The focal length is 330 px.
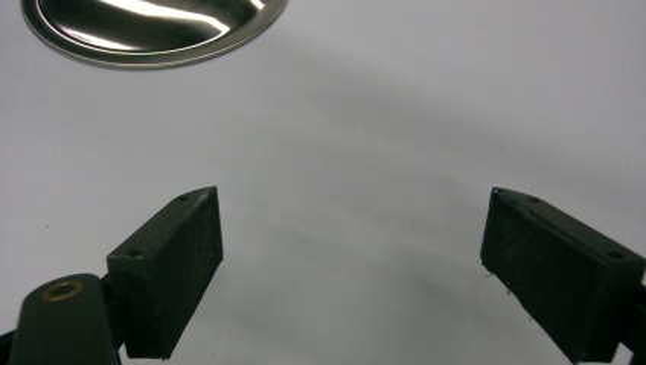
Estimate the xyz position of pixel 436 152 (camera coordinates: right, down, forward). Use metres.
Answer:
(0.049, -0.013, 0.143)

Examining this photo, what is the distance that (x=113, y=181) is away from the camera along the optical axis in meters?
0.13

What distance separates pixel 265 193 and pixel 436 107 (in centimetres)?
8.9

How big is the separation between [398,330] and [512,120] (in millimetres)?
111

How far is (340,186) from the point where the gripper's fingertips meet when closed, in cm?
2.1

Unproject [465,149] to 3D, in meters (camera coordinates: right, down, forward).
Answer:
(0.063, -0.014, 0.144)

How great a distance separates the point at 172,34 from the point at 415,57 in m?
0.12

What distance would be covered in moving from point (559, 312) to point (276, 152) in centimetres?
10.6

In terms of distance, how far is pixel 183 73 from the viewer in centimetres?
15.8

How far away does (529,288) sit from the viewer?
0.240ft

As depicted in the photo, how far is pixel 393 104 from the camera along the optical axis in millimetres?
155

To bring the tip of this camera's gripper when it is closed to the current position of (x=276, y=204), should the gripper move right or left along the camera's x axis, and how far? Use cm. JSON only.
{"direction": "left", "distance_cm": 2.6}

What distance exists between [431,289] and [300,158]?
7.0cm

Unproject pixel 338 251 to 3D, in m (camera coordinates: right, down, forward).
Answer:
(0.006, 0.025, 0.119)

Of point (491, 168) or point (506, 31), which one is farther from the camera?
point (506, 31)

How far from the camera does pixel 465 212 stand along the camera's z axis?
0.13 m

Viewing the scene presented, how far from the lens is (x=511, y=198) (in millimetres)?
79

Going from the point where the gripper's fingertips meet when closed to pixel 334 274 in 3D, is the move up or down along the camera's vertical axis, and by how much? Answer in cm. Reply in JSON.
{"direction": "down", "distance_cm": 2.6}

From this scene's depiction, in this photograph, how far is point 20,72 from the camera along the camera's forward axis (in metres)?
0.15

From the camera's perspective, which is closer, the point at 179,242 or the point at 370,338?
the point at 179,242

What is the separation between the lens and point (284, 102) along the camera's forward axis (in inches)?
5.99

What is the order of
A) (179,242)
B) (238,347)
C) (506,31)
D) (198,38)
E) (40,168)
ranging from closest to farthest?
(179,242)
(238,347)
(40,168)
(198,38)
(506,31)

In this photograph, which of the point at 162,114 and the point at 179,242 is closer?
the point at 179,242

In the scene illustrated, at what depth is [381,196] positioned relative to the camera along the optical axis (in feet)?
0.43

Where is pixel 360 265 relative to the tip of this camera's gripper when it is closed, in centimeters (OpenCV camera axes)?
(0.5, 2.3, 0.5)

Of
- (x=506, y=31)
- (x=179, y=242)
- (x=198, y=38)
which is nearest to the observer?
(x=179, y=242)
